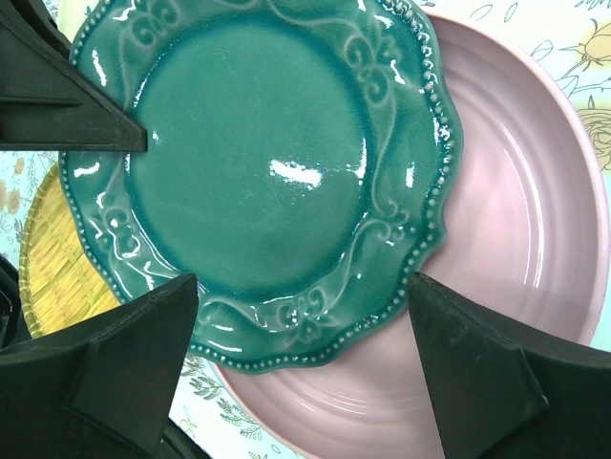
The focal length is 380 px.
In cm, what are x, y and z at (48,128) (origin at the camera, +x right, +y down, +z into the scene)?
(-12.9, -5.3, 18.6)

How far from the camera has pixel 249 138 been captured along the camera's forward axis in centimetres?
18.9

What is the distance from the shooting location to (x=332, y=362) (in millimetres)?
202

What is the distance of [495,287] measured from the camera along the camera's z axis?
164mm

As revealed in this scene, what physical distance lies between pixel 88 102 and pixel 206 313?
0.123m

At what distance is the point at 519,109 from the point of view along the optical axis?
161mm

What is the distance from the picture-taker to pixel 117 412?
8.6 cm

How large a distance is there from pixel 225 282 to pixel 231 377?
50 millimetres

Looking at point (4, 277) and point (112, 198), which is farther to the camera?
point (4, 277)

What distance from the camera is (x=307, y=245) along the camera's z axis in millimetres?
182

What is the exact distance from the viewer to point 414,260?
0.504 ft

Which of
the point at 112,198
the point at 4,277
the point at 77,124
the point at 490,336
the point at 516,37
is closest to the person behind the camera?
the point at 490,336

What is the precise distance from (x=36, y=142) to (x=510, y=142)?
22.6 cm

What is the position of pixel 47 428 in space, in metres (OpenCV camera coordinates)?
(-0.045, 0.034, 0.064)

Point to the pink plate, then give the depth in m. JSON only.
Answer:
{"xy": [535, 249], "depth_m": 0.157}

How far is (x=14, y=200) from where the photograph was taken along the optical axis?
0.404m

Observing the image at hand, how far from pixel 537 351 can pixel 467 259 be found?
10.3cm

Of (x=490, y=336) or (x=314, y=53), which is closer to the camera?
(x=490, y=336)
